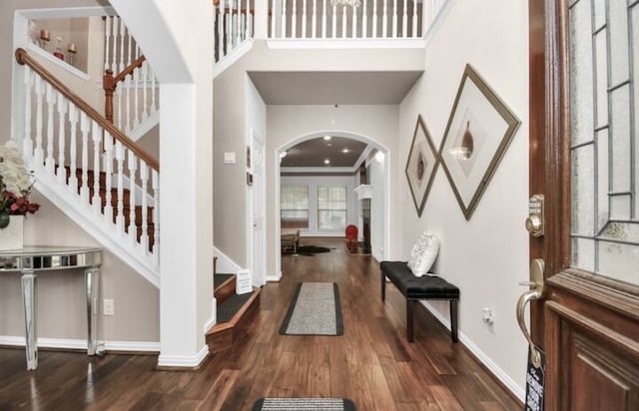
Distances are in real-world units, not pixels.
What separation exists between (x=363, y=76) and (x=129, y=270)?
3.18 metres

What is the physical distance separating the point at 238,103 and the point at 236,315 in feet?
7.74

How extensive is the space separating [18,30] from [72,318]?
2321mm

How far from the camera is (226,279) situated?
3373mm

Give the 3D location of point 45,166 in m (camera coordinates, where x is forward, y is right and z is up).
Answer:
(2.44, -2.14, 0.31)

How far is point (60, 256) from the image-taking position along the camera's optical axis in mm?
2100

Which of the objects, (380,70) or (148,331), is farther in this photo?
(380,70)

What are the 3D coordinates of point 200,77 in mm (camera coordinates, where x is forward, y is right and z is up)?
(2328, -889, 956)

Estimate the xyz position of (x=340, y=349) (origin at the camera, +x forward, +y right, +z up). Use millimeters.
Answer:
(2523, 173, -1165)

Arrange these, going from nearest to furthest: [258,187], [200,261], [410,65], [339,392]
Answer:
[339,392] < [200,261] < [410,65] < [258,187]

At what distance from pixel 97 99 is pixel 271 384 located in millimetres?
4117

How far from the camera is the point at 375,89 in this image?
4.18m

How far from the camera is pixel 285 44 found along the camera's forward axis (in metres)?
3.65

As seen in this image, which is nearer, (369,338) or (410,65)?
(369,338)

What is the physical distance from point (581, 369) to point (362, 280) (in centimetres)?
432

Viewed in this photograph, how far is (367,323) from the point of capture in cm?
307

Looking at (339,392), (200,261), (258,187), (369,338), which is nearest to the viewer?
(339,392)

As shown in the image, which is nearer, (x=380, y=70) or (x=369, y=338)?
(x=369, y=338)

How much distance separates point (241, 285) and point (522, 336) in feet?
8.77

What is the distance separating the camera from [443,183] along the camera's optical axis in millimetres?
3061

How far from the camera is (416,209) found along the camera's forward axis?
3934 millimetres

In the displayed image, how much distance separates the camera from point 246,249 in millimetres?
3709

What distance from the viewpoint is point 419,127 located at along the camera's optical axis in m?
3.75
